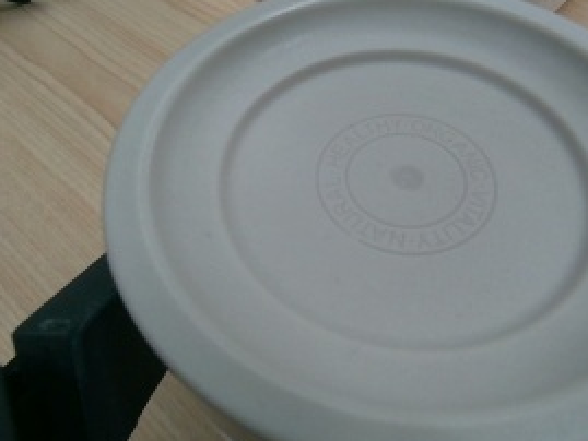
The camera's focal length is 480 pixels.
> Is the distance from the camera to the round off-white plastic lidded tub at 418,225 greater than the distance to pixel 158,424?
no
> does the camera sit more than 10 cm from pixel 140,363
no
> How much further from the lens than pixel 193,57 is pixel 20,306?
Pixel 20,306 is farther by 6.5 cm.
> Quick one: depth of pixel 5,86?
It's roughly 21.2 cm from the lens.
